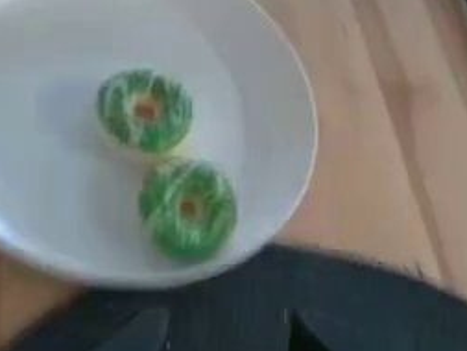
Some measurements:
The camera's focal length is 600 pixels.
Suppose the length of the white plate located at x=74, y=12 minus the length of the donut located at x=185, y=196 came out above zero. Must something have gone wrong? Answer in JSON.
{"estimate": "no"}

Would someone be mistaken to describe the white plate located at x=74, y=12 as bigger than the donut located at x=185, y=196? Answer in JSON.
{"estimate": "no"}

